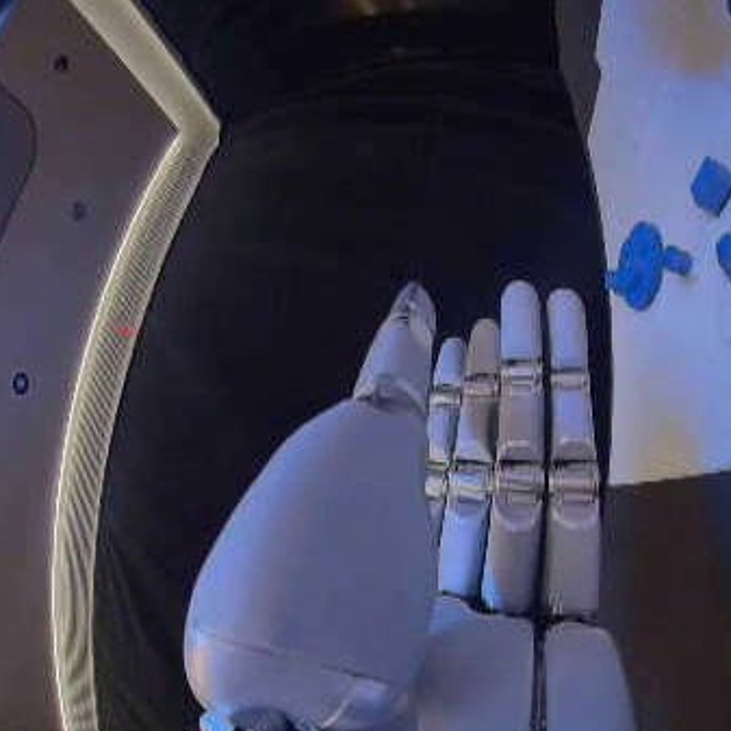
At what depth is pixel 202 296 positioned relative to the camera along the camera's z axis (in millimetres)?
1078

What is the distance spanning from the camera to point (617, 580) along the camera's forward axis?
0.537ft

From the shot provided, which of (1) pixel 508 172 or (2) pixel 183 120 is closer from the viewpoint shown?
(1) pixel 508 172

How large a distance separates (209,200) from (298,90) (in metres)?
0.647

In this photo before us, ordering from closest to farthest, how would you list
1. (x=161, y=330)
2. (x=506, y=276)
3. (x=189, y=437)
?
1. (x=506, y=276)
2. (x=189, y=437)
3. (x=161, y=330)

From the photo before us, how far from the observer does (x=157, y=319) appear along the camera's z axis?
1.214 meters

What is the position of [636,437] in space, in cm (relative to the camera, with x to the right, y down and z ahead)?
(22.4, 3.9, 17.5)

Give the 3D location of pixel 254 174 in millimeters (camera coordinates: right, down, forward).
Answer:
(-498, -702, 1193)

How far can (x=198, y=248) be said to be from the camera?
121.4 cm

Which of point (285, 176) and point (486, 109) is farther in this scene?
point (285, 176)

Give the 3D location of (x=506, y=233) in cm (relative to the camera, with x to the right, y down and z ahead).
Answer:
(34.6, -27.3, 65.9)

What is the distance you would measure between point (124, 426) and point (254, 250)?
940 millimetres

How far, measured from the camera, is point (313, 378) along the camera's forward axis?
0.756 m

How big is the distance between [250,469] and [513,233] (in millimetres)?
852

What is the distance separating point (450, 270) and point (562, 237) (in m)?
0.295

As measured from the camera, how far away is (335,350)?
2.470 ft

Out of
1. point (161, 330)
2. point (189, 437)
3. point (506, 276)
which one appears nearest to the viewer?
point (506, 276)

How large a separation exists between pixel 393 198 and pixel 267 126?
3.144ft

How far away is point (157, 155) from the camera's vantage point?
1330mm

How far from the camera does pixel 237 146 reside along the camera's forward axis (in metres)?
1.386

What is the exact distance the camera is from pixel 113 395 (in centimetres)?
117.7

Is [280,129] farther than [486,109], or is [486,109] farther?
[280,129]

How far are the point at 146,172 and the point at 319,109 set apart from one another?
1040 millimetres
